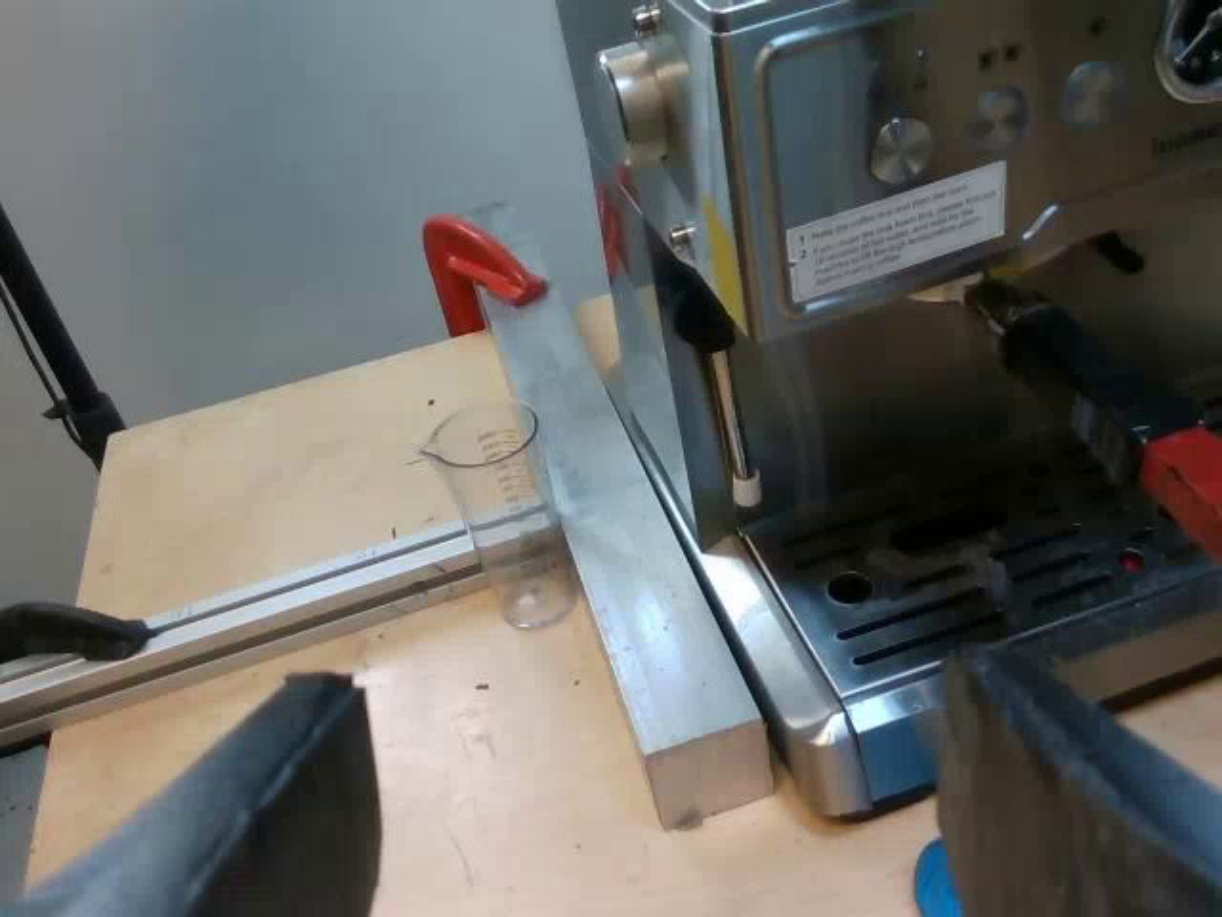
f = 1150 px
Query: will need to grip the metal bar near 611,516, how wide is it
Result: roughly 0.05 m
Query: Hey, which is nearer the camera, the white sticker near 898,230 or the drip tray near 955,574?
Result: the white sticker
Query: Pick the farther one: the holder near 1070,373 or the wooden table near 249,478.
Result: the wooden table
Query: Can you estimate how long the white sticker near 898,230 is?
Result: roughly 0.07 m
